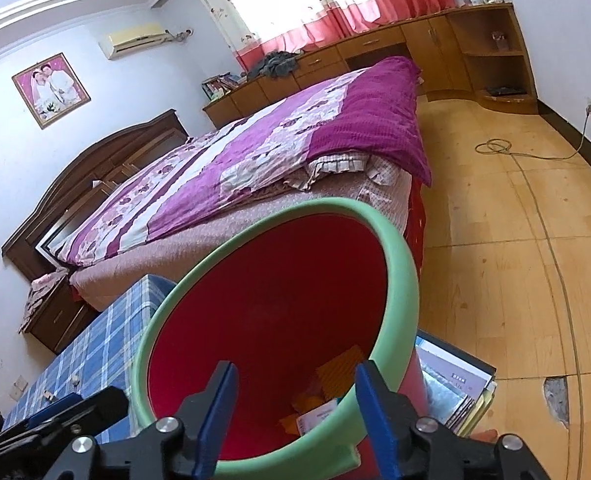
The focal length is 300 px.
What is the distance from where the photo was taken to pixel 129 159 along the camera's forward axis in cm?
230.1

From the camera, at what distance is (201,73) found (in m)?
3.287

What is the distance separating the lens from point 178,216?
91.3 centimetres

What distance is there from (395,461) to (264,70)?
10.563 feet

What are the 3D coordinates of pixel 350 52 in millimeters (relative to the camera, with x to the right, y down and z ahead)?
(489, -1757, 2379)

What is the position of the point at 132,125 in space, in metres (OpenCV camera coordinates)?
(-1.517, -1.152, 2.425)

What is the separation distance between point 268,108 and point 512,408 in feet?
7.016

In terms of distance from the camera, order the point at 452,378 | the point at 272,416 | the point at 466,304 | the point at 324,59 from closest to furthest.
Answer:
the point at 452,378, the point at 272,416, the point at 466,304, the point at 324,59

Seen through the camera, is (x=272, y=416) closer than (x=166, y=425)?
No

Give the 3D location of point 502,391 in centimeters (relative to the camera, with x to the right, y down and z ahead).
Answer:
(48.1, 32.4, 50.7)

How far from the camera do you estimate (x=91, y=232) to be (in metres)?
1.619

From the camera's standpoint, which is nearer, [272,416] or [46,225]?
[272,416]

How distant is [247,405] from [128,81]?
3.206 m

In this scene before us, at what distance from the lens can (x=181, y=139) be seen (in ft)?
9.172

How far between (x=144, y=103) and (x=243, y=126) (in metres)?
1.462

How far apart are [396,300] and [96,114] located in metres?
2.921

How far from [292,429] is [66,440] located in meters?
0.332

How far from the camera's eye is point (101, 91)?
2139 mm

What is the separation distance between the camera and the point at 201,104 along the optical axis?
127.46 inches

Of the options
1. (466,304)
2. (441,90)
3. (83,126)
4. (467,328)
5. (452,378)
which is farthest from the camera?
(441,90)

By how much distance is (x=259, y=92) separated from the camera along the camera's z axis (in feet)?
9.620

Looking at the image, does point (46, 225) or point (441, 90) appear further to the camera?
point (441, 90)

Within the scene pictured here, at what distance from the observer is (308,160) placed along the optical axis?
613mm
